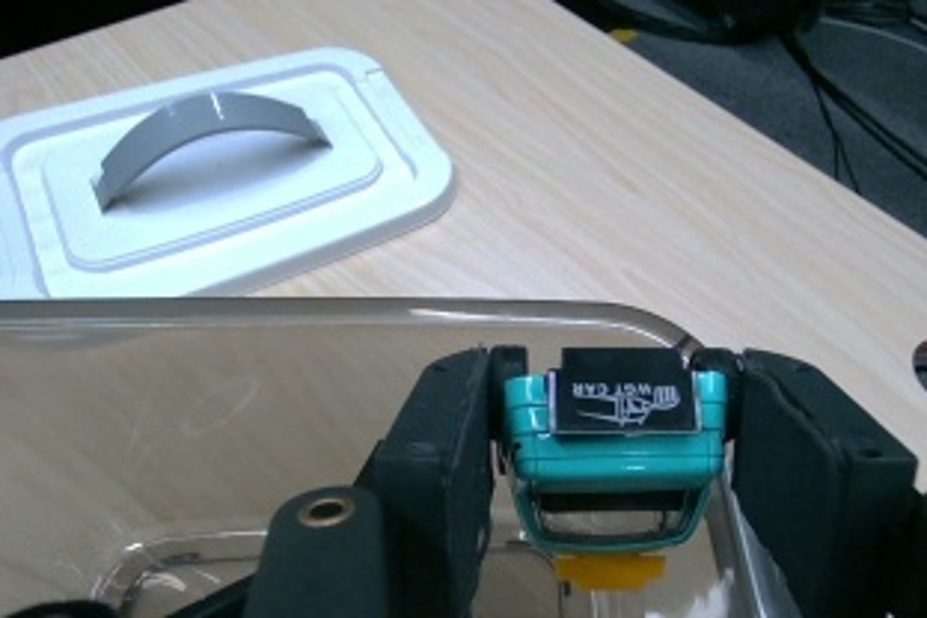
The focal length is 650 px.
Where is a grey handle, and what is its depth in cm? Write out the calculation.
Pixel: (218, 111)
Edge pixels: (102, 166), (299, 108)
Apparent size = sqrt((299 - 102)**2 + (166 - 108)**2) = 205 px
True size ~ 10.4 cm
Distance = focal length * true size / apparent size = 650 * 10.4 / 205 = 33.0 cm
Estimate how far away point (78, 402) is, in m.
0.190
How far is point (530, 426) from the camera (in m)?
0.093
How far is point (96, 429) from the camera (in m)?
0.202
